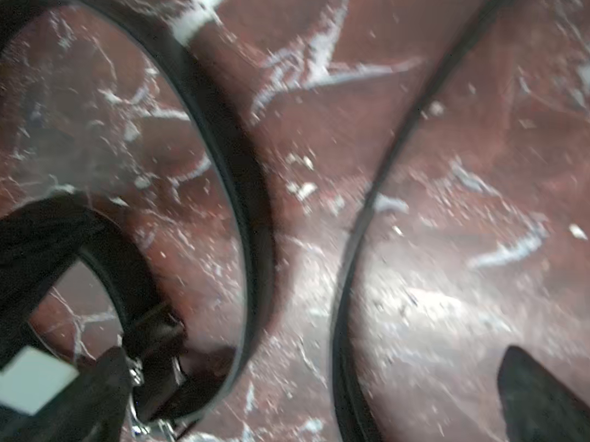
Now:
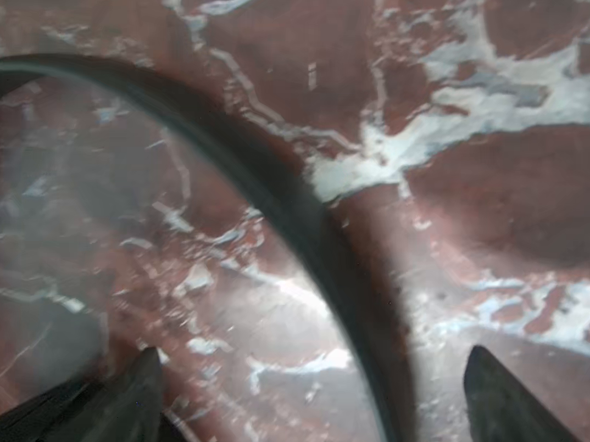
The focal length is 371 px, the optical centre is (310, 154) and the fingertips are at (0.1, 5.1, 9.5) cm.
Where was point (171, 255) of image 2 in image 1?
[113, 124]
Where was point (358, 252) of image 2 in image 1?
[207, 71]
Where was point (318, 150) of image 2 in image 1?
[171, 15]
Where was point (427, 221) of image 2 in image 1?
[234, 35]
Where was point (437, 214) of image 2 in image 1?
[237, 28]
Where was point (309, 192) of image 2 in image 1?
[174, 43]
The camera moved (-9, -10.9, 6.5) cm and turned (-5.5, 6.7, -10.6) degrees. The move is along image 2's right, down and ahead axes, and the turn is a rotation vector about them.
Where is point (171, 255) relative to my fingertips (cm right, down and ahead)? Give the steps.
In image 1: (113, 124)
Lens distortion: small
Without the rotation = (113, 124) rotated by (5.5, -6.7, 10.6) degrees = (63, 41)
Shift in y = 41 - 255 = -214 px
Pixels from centre = 41 - 154 = -113 px
Depth = (focal length · move down - pixels from centre · move ahead) / shift = (371 · (-10.9) - (-113) · 6.5) / (-214) = (-4043.9 - (-734.5)) / (-214) = -3309.4 / (-214) = 15.5 cm
Right of the camera ≈ -5.8 cm
Down from the camera ≈ 3.9 cm
From the fingertips = (right, down, depth) - fingertips = (-5.8, 3.9, 15.5) - (0.1, 5.1, 9.5) = (-5.9, -1.2, 6.0) cm
Between the fingers? no
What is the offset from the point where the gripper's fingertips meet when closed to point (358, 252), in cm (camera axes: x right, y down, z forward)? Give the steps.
In image 1: (207, 71)
Lens distortion: small
Without the rotation = (207, 71) rotated by (5.5, -6.7, 10.6) degrees = (177, 6)
Shift in y = 6 - 252 = -246 px
Pixels from centre = 6 - 154 = -148 px
Depth = (focal length · move down - pixels from centre · move ahead) / shift = (371 · (-10.9) - (-148) · 6.5) / (-246) = (-4043.9 - (-962)) / (-246) = -3081.9 / (-246) = 12.5 cm
Right of the camera ≈ 1.6 cm
Down from the camera ≈ 3.1 cm
From the fingertips = (right, down, depth) - fingertips = (1.6, 3.1, 12.5) - (0.1, 5.1, 9.5) = (1.5, -2.0, 3.0) cm
Between the fingers? no
